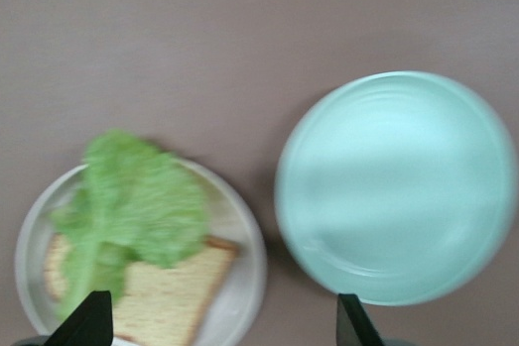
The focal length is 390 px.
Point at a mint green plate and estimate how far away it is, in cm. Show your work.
Position in the image: (397, 178)
Edges: (396, 72), (396, 304)
Size in pixels = 304 - 72 = 232 px
Physical size: about 19.7 cm
Depth = focal length * physical size / size in pixels = 390 * 19.7 / 232 = 33.1 cm
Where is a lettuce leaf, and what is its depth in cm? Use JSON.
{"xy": [137, 208], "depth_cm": 28.3}
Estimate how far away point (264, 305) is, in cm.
35.2
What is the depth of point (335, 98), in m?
0.308
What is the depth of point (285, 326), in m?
0.356
